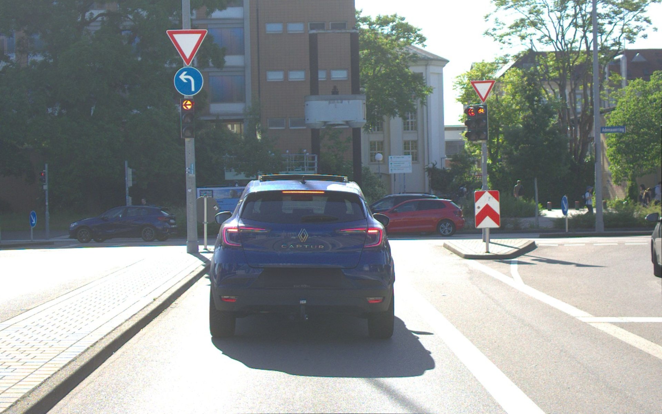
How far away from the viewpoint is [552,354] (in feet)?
35.1

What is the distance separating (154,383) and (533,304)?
7.41 m

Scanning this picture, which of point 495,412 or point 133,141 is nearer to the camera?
point 495,412

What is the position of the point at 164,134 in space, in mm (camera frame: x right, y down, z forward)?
(-8720, -3625, 62839)

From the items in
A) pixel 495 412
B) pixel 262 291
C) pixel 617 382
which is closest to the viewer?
pixel 495 412

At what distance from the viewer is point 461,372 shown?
9717 millimetres

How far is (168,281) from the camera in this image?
1708 cm

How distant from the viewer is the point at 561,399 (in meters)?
8.47

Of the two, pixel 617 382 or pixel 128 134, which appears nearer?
pixel 617 382

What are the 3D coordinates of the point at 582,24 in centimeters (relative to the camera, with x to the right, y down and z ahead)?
(1634, -1140, 7607)

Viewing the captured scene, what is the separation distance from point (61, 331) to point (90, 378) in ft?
8.13

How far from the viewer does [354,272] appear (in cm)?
1081

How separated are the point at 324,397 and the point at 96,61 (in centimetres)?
5382

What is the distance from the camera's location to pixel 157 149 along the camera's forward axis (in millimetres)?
66181

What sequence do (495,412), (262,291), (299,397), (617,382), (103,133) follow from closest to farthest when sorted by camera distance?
(495,412) → (299,397) → (617,382) → (262,291) → (103,133)

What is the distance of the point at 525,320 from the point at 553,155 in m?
36.4

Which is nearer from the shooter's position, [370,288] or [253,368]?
[253,368]

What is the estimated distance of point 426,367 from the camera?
10.0m

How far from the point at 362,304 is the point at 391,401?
8.26 ft

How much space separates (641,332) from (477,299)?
3.61m

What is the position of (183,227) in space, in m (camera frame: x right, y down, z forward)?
(-5.65, 0.95, 45.89)

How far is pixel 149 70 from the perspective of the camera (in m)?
64.7

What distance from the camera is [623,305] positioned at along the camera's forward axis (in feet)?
49.7
